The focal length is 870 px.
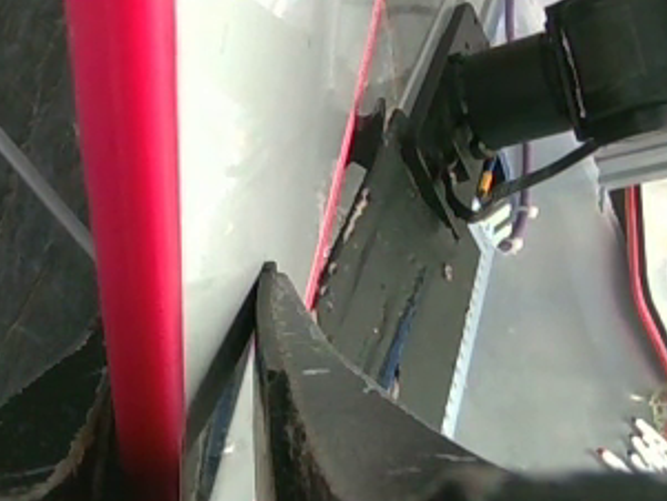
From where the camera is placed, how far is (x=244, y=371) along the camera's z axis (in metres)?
0.145

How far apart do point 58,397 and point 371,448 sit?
0.111 ft

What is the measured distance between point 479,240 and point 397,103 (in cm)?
11.3

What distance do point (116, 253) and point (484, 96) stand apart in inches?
19.09

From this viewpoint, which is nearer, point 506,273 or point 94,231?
point 94,231

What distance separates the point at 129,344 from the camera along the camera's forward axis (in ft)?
0.242

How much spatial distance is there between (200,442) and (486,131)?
450 millimetres

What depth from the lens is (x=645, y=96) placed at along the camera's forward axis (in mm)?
473

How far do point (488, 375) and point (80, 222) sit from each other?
32.5cm

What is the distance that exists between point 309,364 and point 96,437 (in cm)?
3.0

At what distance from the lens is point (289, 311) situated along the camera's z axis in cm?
12.7

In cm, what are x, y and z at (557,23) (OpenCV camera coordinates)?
(12.6, -13.0, 50.7)

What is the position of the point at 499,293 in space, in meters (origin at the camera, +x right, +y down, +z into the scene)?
(0.103, 0.026, 0.572)

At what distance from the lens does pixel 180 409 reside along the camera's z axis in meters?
0.084

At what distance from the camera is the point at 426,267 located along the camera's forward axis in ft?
1.561

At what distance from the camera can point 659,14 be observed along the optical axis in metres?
0.467

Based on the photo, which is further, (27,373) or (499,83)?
(499,83)

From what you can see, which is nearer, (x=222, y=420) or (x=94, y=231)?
(x=94, y=231)

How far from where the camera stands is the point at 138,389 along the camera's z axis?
78 millimetres

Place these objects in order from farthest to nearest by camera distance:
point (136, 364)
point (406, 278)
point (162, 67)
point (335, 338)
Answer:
point (406, 278)
point (335, 338)
point (136, 364)
point (162, 67)

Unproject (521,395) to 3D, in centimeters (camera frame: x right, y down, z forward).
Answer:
(11.5, 8.9, 56.8)

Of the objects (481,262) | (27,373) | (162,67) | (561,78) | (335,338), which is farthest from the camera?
(481,262)

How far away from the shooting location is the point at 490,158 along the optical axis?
56.5cm
